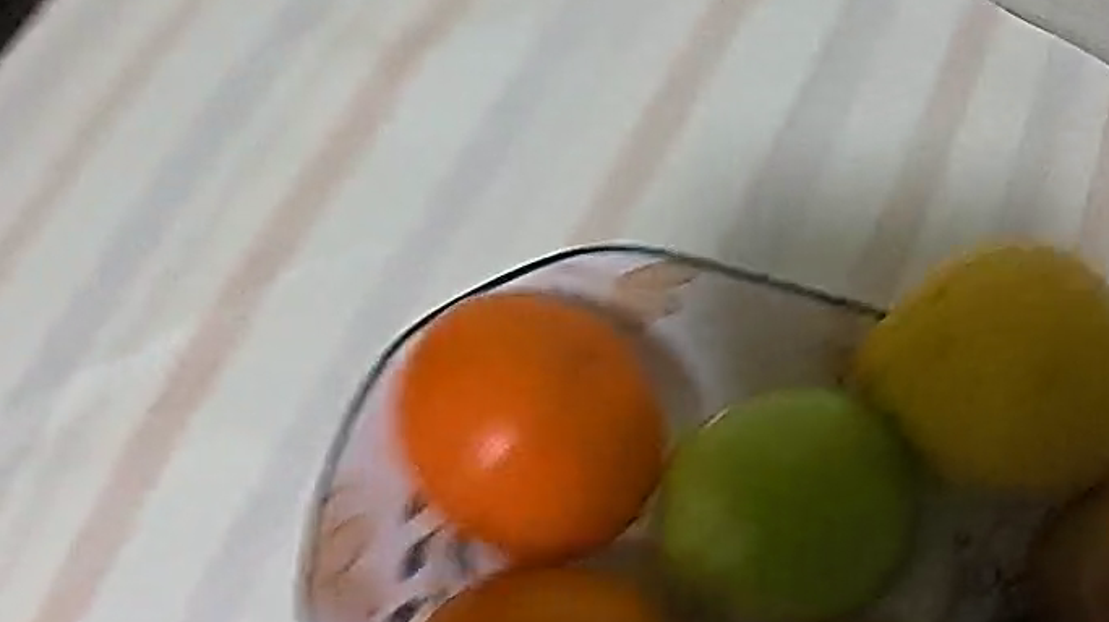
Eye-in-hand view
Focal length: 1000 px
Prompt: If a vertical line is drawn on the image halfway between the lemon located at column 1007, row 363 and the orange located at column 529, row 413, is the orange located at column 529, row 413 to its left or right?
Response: Left

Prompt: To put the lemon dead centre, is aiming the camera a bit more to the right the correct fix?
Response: Yes

